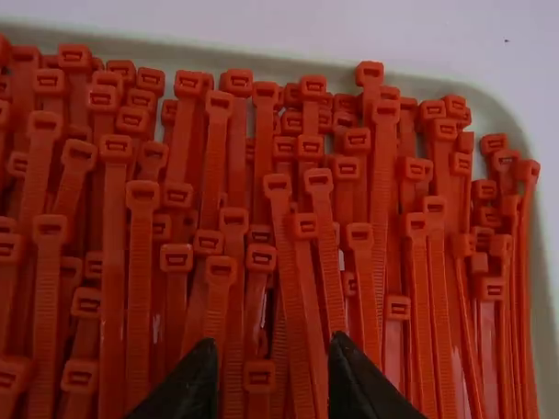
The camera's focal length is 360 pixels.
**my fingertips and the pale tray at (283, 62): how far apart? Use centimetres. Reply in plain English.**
The gap from the gripper tips to the pale tray at (283, 62) is around 10.0 centimeters.

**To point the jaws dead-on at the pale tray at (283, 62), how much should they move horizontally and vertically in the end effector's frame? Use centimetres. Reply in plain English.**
To line the gripper up with the pale tray at (283, 62) in its own frame, it should move 0.4 centimeters to the right and 6.8 centimeters up.

